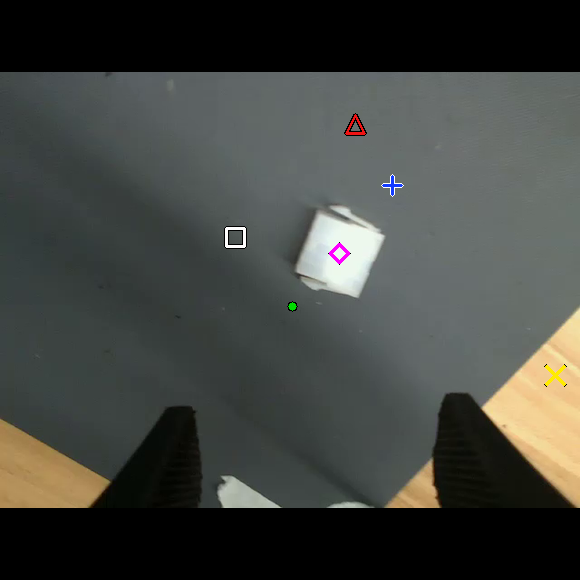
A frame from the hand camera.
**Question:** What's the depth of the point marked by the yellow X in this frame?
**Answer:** Depth: 225 mm.

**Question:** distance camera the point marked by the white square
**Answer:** Somewhere near 201 mm.

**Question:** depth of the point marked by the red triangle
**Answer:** Somewhere near 189 mm.

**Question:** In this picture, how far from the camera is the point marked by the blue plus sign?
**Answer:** About 197 mm from the camera.

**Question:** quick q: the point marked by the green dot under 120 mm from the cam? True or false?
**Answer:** False.

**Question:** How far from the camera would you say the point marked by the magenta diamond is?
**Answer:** Roughly 194 mm from the viewpoint.

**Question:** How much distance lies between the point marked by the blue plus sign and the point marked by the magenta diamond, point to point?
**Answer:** ~31 mm

